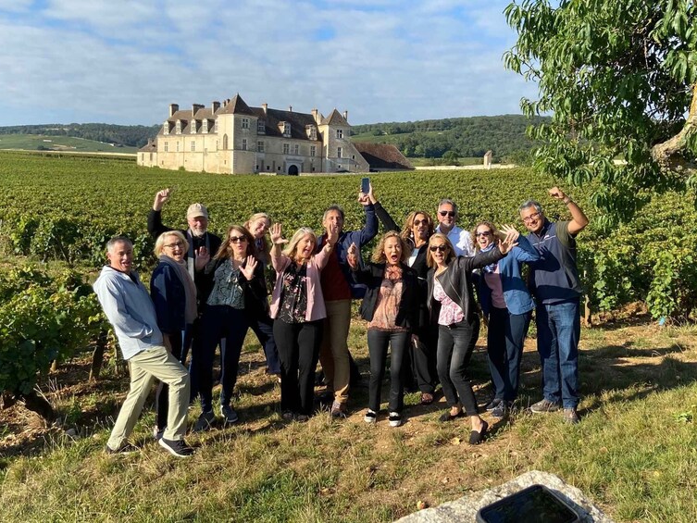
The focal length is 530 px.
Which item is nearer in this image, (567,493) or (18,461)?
(567,493)

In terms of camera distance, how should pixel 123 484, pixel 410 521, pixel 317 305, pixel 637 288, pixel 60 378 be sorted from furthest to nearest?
pixel 637 288 → pixel 60 378 → pixel 317 305 → pixel 123 484 → pixel 410 521

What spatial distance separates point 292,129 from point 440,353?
74745 mm

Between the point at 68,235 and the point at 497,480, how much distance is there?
12.7 metres

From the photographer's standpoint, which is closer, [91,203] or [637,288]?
[637,288]

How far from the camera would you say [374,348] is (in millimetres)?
4871

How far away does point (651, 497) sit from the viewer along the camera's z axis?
337 centimetres

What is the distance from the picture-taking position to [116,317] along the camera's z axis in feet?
13.8

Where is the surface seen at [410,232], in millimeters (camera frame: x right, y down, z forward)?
(626, -288, 5319)

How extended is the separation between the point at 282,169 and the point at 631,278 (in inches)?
2707

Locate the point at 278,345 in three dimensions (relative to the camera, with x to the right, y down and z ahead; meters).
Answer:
(-0.64, 0.78, 5.02)

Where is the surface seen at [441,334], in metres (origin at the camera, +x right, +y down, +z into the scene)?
(0.85, 0.66, 4.79)

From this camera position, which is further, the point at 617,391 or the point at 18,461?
the point at 617,391

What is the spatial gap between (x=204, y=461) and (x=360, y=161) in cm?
7497

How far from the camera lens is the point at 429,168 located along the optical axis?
65400mm

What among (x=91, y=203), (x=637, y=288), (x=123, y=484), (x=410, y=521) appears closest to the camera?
(x=410, y=521)

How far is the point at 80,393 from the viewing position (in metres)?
5.94

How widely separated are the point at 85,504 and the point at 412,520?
87.9 inches

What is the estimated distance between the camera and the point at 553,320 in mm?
4859

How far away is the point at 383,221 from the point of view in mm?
5586

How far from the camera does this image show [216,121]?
73.5 m

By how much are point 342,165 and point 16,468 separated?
74684 millimetres

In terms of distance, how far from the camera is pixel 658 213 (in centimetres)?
1924
